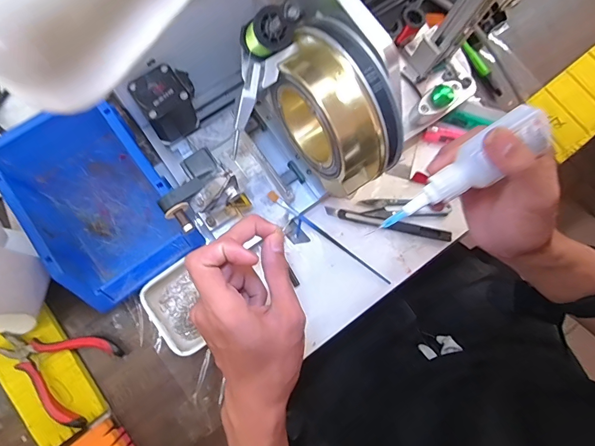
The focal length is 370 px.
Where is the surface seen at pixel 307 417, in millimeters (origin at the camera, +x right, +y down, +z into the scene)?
(12, 256, 491)

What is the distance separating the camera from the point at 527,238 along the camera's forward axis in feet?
0.886

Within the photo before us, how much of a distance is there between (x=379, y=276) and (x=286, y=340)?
7.55 inches

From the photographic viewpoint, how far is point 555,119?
1.497 ft

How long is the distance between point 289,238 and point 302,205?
40 mm

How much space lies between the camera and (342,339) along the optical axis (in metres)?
0.477

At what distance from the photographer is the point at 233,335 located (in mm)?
228

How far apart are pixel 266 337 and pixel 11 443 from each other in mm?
325

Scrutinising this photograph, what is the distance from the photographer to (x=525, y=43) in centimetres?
48.7

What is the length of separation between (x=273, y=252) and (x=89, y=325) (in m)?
0.244

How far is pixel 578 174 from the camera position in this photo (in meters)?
1.111

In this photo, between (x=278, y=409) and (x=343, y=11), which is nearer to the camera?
(x=343, y=11)

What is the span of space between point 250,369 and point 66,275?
0.188 metres

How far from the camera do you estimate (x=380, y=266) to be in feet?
1.367

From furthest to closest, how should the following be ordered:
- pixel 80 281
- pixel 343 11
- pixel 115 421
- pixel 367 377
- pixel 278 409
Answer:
1. pixel 367 377
2. pixel 115 421
3. pixel 80 281
4. pixel 278 409
5. pixel 343 11

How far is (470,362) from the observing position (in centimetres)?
46.6

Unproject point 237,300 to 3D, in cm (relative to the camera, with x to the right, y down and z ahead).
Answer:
(-3.8, 4.9, 23.4)

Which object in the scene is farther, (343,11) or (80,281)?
(80,281)

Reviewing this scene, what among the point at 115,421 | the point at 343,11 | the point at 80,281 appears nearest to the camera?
the point at 343,11

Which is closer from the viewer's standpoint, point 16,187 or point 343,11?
point 343,11

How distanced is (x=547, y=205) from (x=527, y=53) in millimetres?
332

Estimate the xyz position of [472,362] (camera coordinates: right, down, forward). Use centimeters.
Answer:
(21.2, 17.0, 46.6)

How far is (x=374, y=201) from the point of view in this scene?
0.428 m
